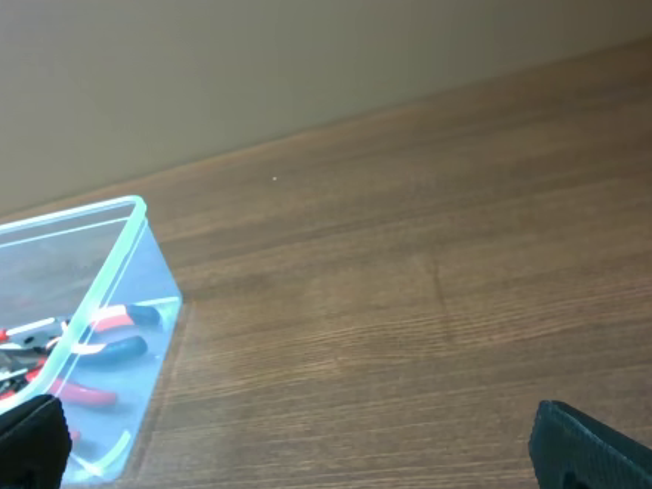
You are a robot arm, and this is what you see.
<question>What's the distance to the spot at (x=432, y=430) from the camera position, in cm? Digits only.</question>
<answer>26.1</answer>
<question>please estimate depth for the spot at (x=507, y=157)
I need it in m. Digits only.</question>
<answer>0.451</answer>
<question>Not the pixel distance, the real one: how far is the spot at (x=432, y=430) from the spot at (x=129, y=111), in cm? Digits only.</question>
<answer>51.8</answer>
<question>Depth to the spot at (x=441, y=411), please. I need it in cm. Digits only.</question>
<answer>26.8</answer>
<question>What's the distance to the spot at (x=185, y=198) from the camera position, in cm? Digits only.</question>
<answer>55.0</answer>
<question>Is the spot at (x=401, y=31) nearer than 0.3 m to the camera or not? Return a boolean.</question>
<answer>false</answer>
